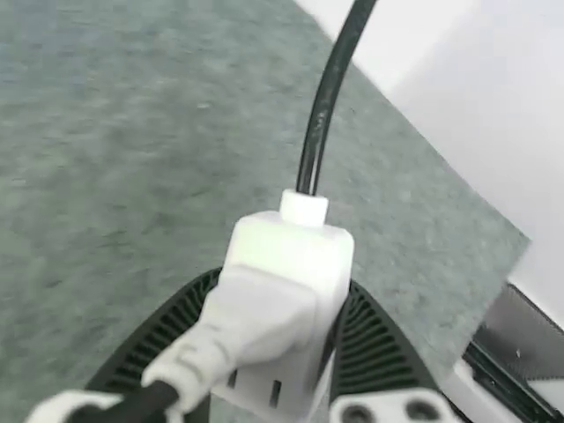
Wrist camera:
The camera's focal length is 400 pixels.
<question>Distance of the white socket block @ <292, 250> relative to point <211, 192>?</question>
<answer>0.186 m</answer>
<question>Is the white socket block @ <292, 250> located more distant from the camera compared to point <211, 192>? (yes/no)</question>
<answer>no</answer>
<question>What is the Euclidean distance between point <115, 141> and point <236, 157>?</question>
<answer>0.084 m</answer>
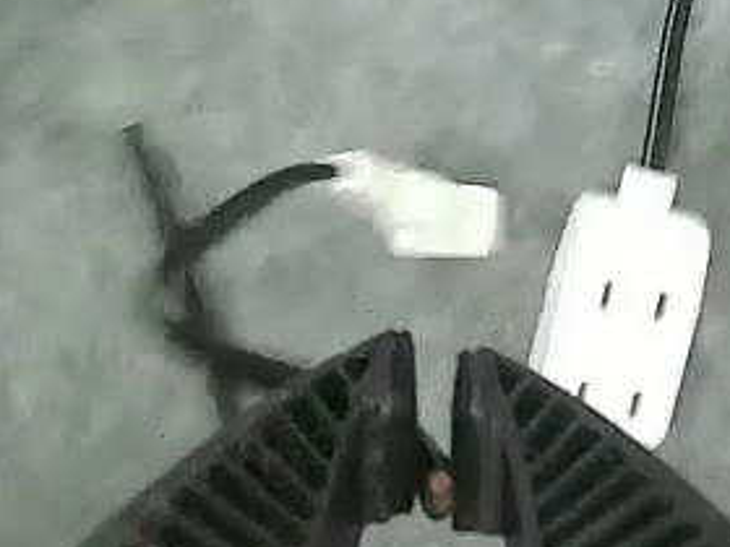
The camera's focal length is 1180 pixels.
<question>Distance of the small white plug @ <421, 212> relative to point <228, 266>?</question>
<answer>0.043 m</answer>
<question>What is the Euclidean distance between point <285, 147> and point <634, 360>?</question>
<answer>0.087 m</answer>
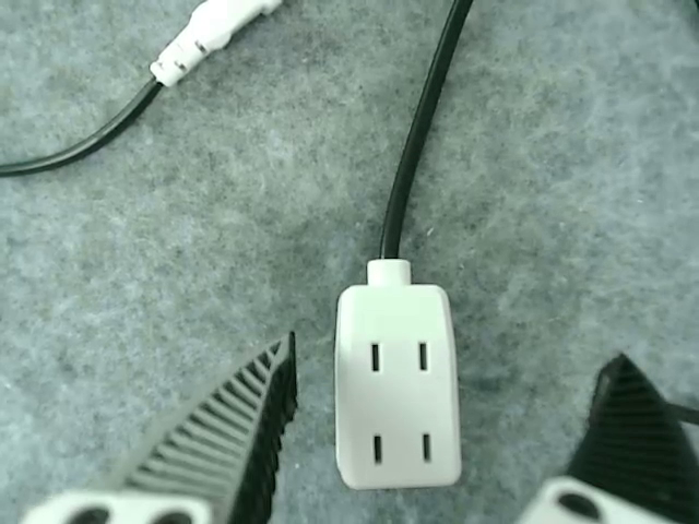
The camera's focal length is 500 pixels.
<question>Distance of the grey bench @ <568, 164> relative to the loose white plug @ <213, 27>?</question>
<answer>0.093 m</answer>
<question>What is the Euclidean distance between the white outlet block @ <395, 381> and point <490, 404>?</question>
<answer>0.044 m</answer>
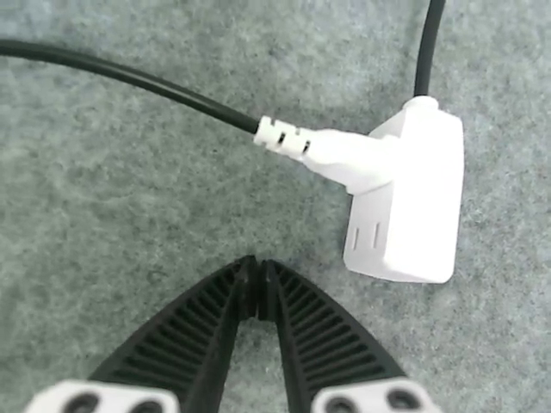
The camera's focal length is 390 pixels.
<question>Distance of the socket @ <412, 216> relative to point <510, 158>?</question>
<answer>0.072 m</answer>
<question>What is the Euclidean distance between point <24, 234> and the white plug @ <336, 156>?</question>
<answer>0.095 m</answer>
